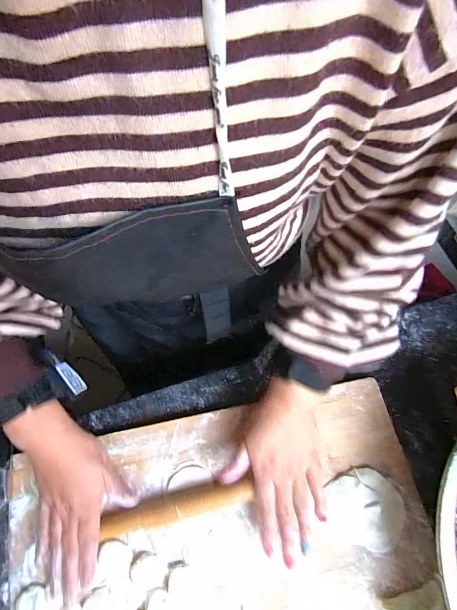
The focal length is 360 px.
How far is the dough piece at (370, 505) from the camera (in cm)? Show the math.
Opposite edges: (366, 466), (366, 550)
Physical size ~ 9.5 cm
Size in the image = 550 - 466 = 84 px
Depth = focal length * physical size / size in the image = 360 * 9.5 / 84 = 40.7 cm
